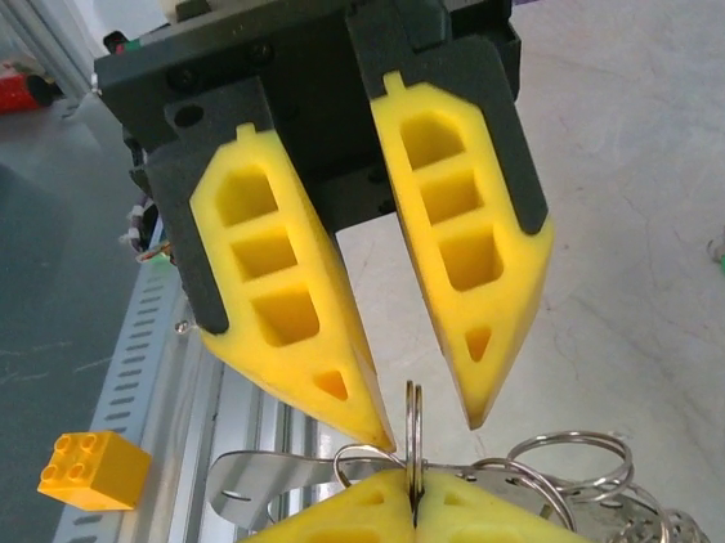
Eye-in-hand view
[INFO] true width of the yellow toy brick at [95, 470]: 0.048 meters.
